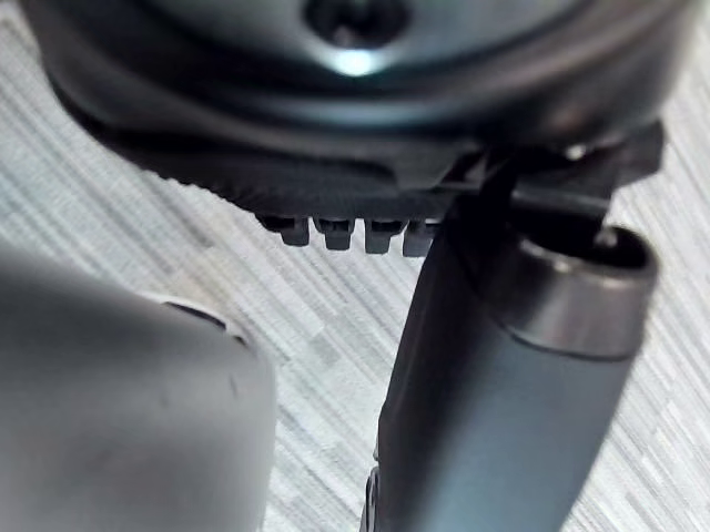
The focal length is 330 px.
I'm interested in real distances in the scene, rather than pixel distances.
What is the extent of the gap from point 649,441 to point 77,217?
50.91 inches

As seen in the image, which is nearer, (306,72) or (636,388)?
(306,72)

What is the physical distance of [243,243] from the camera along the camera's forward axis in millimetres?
521

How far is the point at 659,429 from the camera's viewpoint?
0.864 metres

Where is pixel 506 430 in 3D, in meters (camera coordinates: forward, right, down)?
(0.047, 0.020, 0.021)

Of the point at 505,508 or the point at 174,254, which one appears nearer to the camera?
the point at 505,508

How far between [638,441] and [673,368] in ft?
0.792

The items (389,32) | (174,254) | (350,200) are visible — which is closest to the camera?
(389,32)

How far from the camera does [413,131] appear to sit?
46 mm

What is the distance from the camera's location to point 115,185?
18.24 inches

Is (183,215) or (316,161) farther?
(183,215)

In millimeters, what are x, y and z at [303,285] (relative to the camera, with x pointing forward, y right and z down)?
(552, -109, 3)

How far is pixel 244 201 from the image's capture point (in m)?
0.068

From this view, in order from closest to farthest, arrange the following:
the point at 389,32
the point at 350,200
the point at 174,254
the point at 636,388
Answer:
the point at 389,32
the point at 350,200
the point at 174,254
the point at 636,388

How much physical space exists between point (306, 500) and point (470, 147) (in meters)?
0.632

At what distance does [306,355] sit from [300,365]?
1.9cm

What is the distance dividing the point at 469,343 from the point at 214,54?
50mm

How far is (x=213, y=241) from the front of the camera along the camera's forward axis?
50.5 cm

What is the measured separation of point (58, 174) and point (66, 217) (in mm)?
59

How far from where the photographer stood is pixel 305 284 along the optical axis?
1.817 feet

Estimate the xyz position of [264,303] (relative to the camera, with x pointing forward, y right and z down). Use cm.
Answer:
(52.6, -16.5, 3.1)

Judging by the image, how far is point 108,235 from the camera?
1.499 ft

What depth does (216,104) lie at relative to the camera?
0.145 feet
